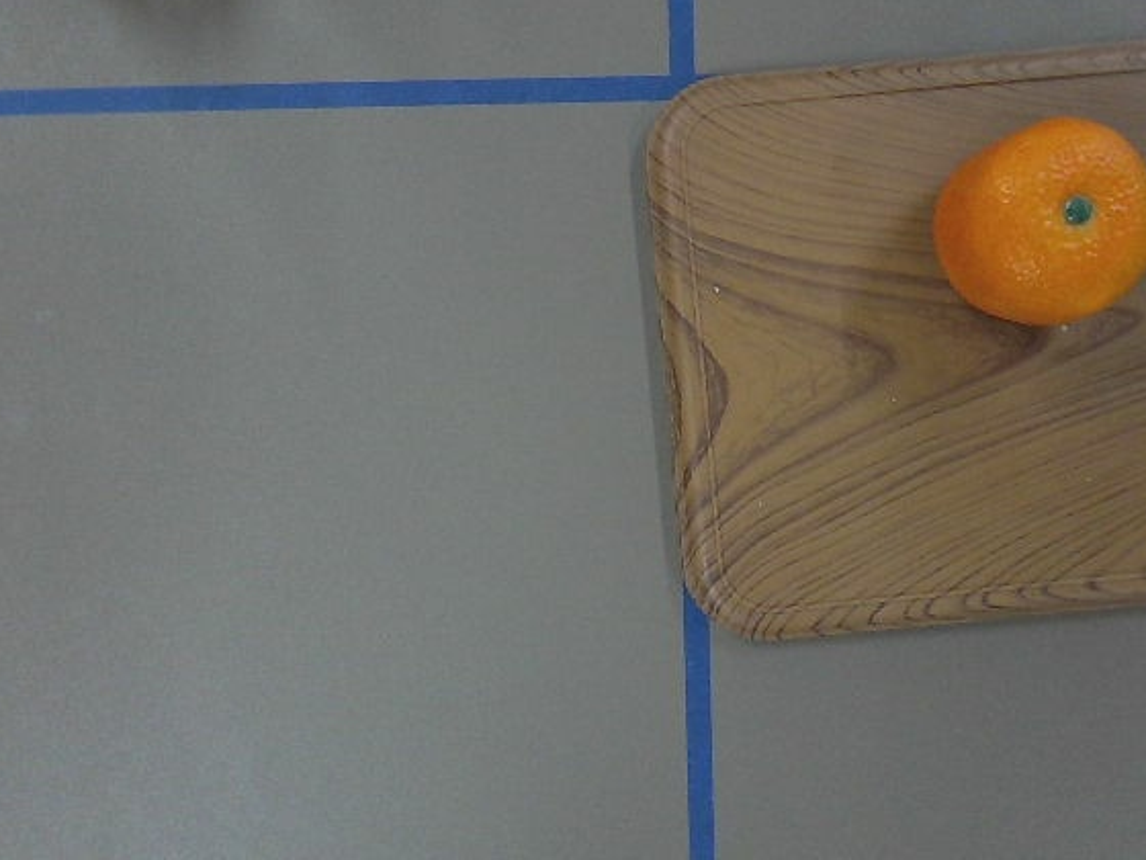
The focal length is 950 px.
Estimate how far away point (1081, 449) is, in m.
0.36
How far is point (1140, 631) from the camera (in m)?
0.37
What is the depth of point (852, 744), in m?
0.37
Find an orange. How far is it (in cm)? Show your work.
Pixel: (1046, 224)
Edges: (999, 142), (1100, 310)
Apparent span = √((1100 − 999)² + (310 − 142)²) = 196 px
Real span ≈ 6.6 cm
Depth = focal length × real span ÷ apparent span = 950 × 6.6 ÷ 196 = 32.0 cm
